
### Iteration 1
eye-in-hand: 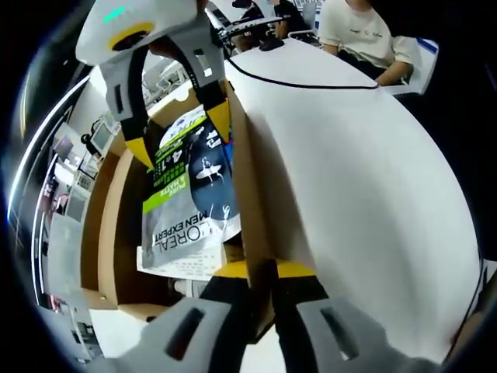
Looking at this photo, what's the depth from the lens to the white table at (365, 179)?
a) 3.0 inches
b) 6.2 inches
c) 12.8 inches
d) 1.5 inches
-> b

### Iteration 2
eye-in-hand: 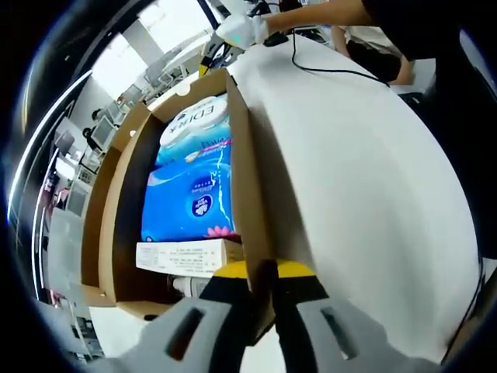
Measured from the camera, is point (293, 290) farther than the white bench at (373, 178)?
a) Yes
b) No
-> b
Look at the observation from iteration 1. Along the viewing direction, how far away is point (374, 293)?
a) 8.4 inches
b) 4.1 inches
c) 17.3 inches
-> b
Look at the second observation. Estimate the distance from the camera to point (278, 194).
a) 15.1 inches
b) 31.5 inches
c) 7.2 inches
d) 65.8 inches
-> c
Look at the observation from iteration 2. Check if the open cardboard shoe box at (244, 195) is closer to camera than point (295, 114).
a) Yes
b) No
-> a
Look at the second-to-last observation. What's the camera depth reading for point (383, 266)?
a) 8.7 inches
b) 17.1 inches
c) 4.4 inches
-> c
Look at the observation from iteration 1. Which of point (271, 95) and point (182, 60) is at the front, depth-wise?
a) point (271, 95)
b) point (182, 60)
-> b
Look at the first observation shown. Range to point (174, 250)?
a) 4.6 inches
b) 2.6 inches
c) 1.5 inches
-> a
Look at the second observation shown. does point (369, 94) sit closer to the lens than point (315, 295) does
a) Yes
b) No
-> b
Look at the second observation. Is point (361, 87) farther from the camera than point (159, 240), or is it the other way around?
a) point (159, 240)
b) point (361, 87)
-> b
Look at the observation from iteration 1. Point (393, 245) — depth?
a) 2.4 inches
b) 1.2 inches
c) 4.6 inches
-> c
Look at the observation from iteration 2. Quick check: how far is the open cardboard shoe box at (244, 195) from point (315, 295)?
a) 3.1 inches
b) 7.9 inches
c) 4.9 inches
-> a
